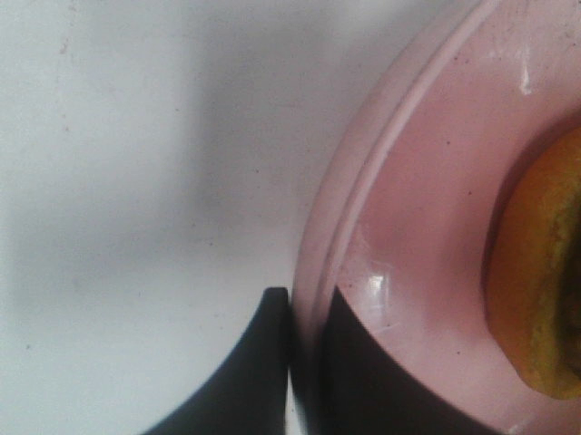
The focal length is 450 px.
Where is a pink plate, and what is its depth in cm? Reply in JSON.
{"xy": [427, 227], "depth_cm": 13.5}
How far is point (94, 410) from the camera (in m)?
0.162
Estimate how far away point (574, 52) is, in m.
0.131
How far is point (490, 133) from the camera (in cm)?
13.5
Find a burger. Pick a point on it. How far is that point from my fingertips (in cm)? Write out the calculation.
Where the fingertips would meet: at (291, 318), depth: about 12.0 cm
Burger: at (545, 272), depth: about 13.3 cm
Forward = object depth - fingertip depth = 13.3 - 12.0 = 1.3 cm
Right of the fingertips: about 7.3 cm
Down from the fingertips: about -1.0 cm
Total distance = sqrt(forward^2 + right^2 + down^2) = sqrt(1.3^2 + 7.3^2 + (-1.0)^2) = 7.5 cm
